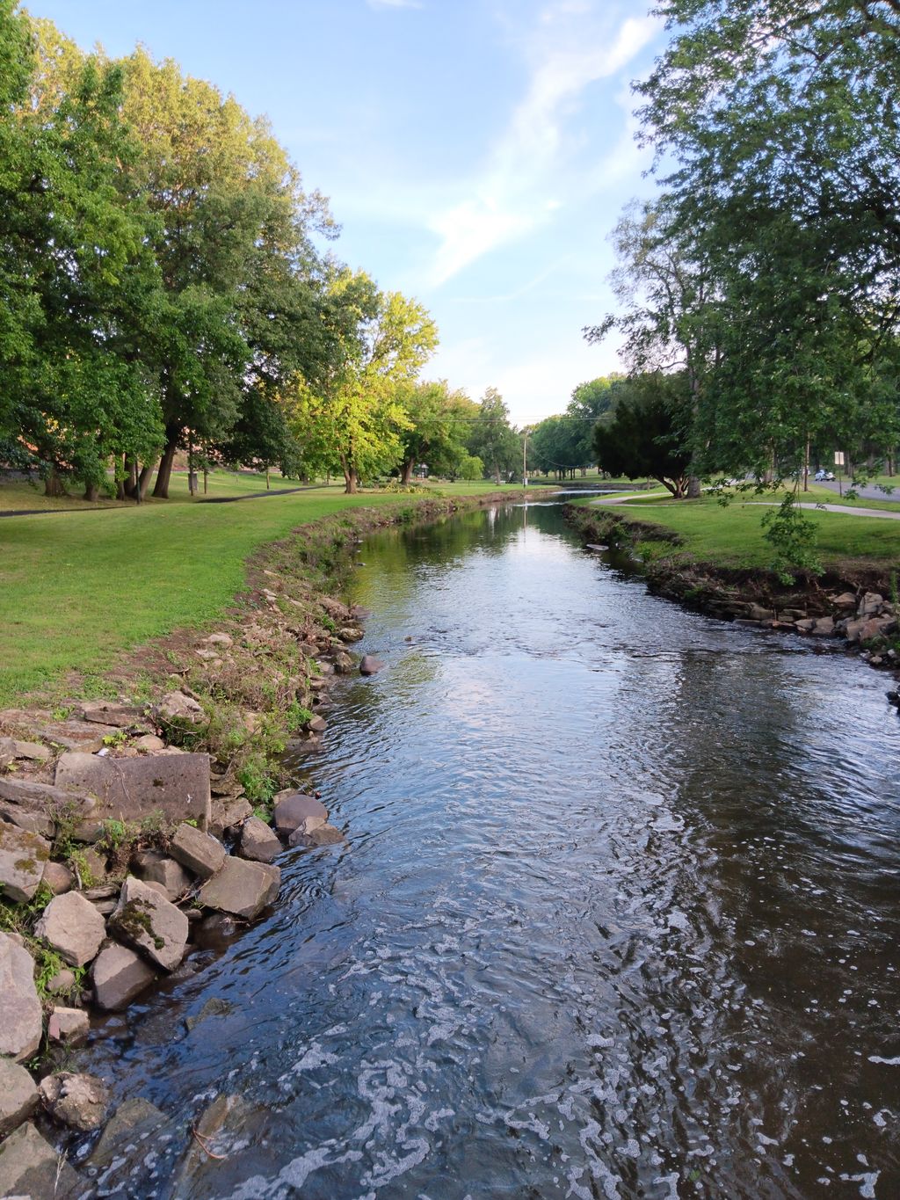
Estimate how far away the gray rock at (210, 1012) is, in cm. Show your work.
Opposite edges: (183, 1025), (231, 1005)
Physical size: about 36.8 cm
Size in the image = sqrt((231 - 183)^2 + (1025 - 1005)^2) = 52 px
Focal length: about 730 px
Distance from the camera = focal length * physical size / size in the image = 730 * 36.8 / 52 = 516.6 cm
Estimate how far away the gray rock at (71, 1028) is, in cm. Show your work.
Opposite edges: (47, 1026), (89, 1026)
Physical size: about 28.3 cm
Size in the image = 89 - 47 = 42 px
Distance from the camera = focal length * physical size / size in the image = 730 * 28.3 / 42 = 491.9 cm
